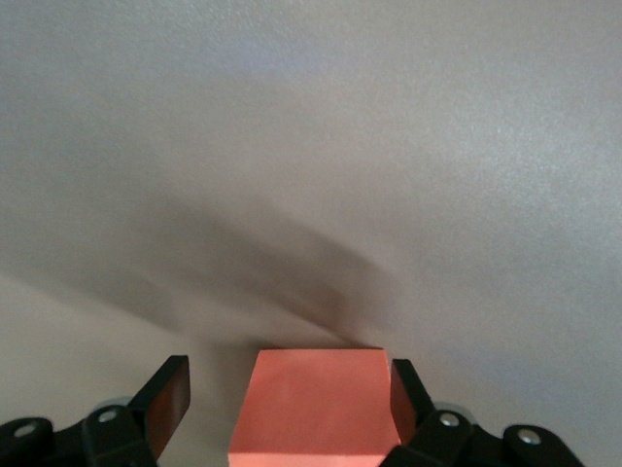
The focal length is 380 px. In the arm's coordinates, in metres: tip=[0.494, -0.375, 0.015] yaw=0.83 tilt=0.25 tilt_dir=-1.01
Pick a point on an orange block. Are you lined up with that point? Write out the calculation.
Orange block: at (321, 408)
Spot straight below the gripper: (290, 380)
Offset right in the picture ≈ 0.014 m
Offset up in the picture ≈ -0.001 m
Picture right, in the arm's axes = (cos(yaw), sin(yaw)) = (cos(0.83), sin(0.83)) = (0.675, 0.738)
Picture up, in the arm's axes = (-sin(yaw), cos(yaw)) = (-0.738, 0.675)
Move = offset right × picture right + offset up × picture up = 0.014 × (0.675, 0.738) + (-0.001) × (-0.738, 0.675) = (0.010, 0.010) m
New position = tip + move = (0.494, -0.375) + (0.010, 0.010) = (0.504, -0.365) m
Distance to move = √(0.010² + 0.010²) = 0.014 m
Lined up (within 0.02 m)? 0.014 < 0.02, so yes
